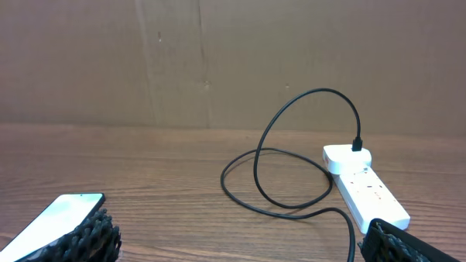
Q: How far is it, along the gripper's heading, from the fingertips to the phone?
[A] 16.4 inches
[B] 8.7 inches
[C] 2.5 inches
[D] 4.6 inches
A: B
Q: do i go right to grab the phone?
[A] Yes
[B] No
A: B
